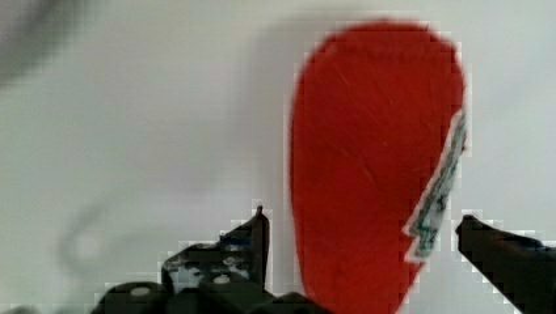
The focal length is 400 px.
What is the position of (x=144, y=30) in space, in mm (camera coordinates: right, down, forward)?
(-70, -61, 205)

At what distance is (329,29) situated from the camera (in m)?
0.204

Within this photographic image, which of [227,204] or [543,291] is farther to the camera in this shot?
[227,204]

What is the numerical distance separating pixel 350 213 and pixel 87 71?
14.9cm

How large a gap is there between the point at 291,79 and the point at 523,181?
122 millimetres

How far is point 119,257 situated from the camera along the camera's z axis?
18.9 cm

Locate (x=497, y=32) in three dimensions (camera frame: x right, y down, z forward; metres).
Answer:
(0.106, -0.059, 0.199)

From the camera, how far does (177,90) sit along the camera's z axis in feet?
0.660

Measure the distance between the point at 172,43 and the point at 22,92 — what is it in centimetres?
8.0

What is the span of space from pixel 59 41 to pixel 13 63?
26mm

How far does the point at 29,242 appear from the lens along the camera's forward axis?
19.2cm

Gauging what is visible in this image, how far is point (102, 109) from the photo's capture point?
201 millimetres

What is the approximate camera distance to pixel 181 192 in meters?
0.194

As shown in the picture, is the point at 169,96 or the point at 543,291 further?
the point at 169,96

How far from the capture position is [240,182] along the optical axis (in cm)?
19.4

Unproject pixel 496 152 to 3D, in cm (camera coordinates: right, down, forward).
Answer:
(10.3, 0.1, 19.4)

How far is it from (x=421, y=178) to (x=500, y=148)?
44mm

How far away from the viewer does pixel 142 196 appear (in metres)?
0.193

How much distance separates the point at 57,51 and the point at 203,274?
0.529 feet

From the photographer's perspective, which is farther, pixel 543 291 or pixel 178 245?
pixel 178 245

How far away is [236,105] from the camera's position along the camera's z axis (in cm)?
20.0
